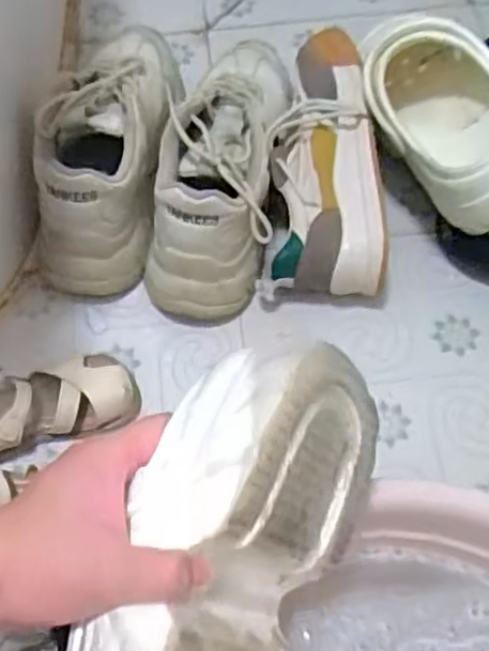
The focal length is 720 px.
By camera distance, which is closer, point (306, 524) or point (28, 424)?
point (306, 524)

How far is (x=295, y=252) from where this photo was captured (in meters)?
0.614

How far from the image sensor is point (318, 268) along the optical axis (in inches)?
25.33

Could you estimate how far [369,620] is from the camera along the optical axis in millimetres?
441

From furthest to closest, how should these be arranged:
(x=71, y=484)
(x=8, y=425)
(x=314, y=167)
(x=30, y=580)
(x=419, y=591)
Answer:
1. (x=314, y=167)
2. (x=8, y=425)
3. (x=419, y=591)
4. (x=71, y=484)
5. (x=30, y=580)

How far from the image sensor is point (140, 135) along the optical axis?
0.639m

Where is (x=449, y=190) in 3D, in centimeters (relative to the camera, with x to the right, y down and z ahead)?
(16.2, -10.5, 59.0)

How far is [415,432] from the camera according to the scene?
599 mm

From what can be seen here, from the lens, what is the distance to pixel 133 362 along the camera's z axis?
2.122ft

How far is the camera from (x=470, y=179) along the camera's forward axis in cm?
57.3

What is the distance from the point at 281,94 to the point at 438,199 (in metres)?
0.187

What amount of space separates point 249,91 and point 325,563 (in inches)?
17.91

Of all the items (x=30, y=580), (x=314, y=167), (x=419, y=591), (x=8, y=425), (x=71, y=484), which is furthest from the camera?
(x=314, y=167)

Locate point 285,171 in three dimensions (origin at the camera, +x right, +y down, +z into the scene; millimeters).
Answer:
(34, -132, 637)

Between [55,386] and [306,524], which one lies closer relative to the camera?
[306,524]

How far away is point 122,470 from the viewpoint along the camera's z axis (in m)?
0.343

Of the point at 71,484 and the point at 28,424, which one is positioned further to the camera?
the point at 28,424

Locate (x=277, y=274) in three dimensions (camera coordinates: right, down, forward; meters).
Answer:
(0.028, -0.043, 0.624)

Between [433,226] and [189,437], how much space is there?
1.440ft

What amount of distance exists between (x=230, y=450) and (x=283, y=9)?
2.232 feet

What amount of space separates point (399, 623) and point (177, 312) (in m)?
0.325

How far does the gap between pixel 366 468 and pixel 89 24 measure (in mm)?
670

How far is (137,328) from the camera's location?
656 mm
